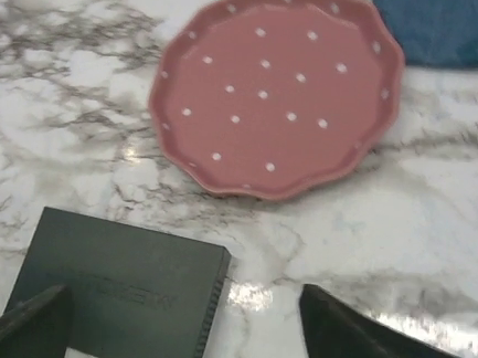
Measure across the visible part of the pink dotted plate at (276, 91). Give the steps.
Real size ≈ 19.1 cm
Edge pixels: (158, 135), (397, 43)
Apparent size = √((397 − 158)² + (135 − 43)²) = 256 px
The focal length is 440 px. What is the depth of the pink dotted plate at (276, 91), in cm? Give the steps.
Depth = focal length × real size / apparent size = 440 × 19.1 / 256 = 32.8 cm
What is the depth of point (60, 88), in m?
0.420
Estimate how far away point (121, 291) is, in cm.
31.7
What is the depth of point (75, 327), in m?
0.319
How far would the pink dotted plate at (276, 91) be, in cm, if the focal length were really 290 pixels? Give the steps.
Depth = focal length × real size / apparent size = 290 × 19.1 / 256 = 21.6 cm
